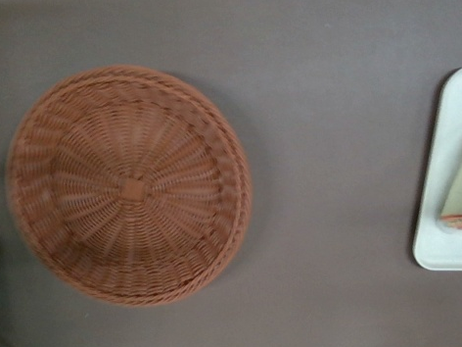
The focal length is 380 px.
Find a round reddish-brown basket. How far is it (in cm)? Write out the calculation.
Location: (128, 178)
Edge pixels: (42, 97), (218, 273)
Apparent span = sqrt((218 - 42)^2 + (273 - 97)^2) = 249 px
Actual span ≈ 28.8 cm
Distance = focal length * actual span / apparent span = 380 * 28.8 / 249 = 44.0 cm
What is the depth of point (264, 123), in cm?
47.7
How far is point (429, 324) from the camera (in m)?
0.565
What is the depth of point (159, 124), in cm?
46.5
